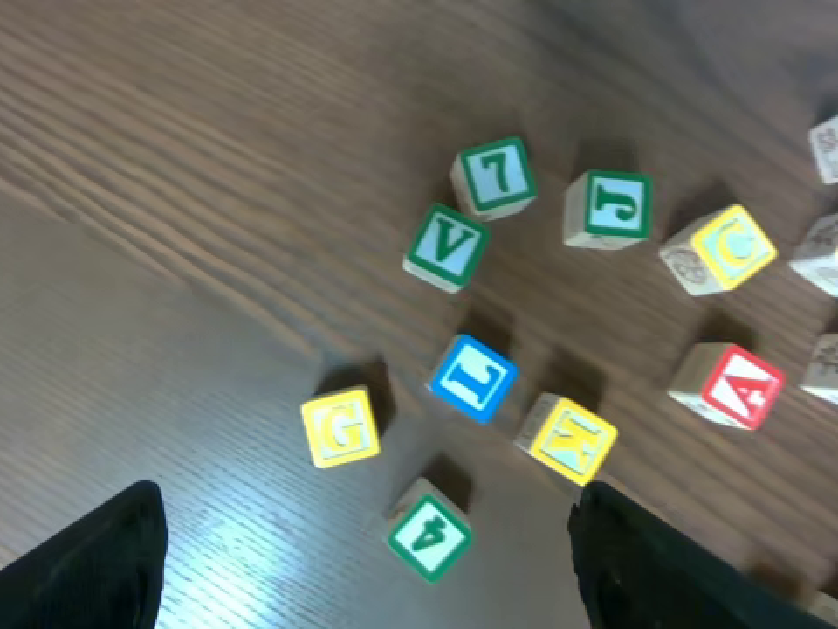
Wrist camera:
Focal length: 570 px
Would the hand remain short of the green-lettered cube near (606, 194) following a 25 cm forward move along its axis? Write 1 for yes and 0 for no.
0
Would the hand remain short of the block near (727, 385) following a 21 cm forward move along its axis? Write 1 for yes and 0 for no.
0
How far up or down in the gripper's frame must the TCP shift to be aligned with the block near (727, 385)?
Down: 7 cm.
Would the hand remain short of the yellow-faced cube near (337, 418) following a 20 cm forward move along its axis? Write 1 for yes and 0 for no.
0
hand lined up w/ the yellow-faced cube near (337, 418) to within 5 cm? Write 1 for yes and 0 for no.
0
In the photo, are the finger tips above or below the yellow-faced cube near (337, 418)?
Below.
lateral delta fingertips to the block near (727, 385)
Right: 16 cm.
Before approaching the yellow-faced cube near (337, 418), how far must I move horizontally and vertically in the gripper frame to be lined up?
Left: 1 cm, down: 8 cm.
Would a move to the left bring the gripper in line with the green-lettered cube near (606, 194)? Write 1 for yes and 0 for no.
0
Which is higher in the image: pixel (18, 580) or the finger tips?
The finger tips.
